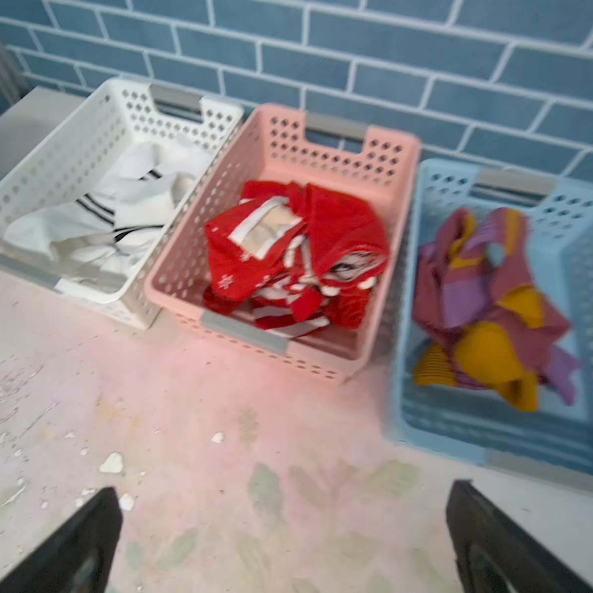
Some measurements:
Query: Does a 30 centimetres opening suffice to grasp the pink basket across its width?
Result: Yes.
